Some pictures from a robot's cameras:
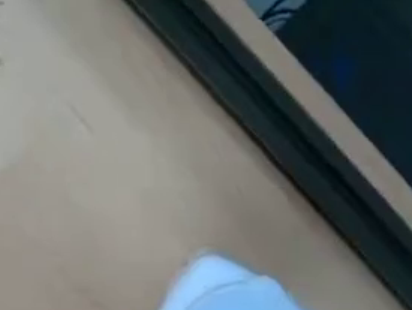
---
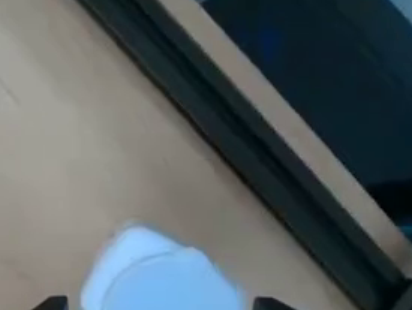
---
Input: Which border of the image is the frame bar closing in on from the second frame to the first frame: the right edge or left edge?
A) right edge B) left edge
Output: A
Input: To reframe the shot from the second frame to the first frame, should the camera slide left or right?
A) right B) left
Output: B
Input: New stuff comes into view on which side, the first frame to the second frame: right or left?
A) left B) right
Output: B
